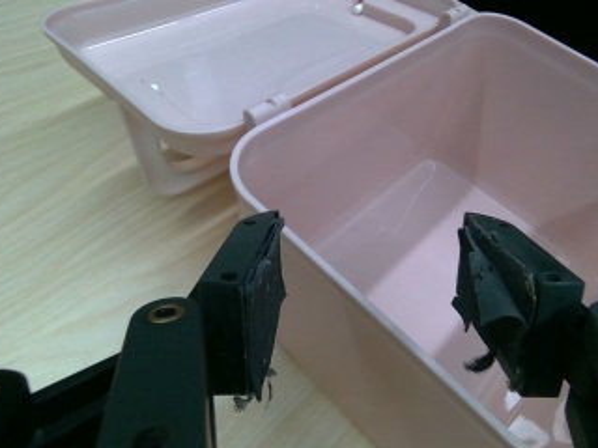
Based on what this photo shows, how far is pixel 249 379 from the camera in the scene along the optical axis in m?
0.077

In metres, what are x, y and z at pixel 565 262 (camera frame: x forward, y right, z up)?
(0.286, 0.200, -0.029)

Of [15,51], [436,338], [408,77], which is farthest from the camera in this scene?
[15,51]

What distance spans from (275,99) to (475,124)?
188mm

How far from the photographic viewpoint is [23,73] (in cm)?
36.0

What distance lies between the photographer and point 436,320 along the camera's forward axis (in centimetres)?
25.7

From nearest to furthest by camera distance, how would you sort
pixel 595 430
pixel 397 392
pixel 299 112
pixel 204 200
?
1. pixel 595 430
2. pixel 397 392
3. pixel 299 112
4. pixel 204 200

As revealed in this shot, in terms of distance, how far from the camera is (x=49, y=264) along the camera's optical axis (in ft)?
0.862

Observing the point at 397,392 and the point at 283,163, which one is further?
the point at 283,163

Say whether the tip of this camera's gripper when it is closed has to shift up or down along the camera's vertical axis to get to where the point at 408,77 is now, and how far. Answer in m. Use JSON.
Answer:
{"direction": "up", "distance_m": 0.092}

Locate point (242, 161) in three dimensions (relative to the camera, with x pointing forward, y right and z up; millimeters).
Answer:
(160, -21, 24)

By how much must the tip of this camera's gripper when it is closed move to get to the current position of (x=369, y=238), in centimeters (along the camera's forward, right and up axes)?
(17.7, 3.0, -0.3)

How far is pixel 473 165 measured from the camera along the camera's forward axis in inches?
12.40

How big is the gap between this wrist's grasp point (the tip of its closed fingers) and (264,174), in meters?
0.086

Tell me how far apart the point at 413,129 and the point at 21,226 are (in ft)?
0.878

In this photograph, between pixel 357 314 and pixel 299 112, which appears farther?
pixel 299 112

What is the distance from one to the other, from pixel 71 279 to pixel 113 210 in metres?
0.054

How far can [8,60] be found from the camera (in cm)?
36.9

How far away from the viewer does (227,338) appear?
76mm

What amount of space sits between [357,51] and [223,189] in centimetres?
13.6

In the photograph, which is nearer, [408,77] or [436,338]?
[408,77]

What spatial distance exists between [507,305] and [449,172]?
0.277 m

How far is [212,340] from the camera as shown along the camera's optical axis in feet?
0.249

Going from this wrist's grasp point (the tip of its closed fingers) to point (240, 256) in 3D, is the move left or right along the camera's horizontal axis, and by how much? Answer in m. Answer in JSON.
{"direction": "left", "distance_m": 0.032}

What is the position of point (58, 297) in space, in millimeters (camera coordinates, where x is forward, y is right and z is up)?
(251, -140, -43)

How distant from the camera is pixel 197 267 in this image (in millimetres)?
268

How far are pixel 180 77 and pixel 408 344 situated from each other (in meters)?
0.206
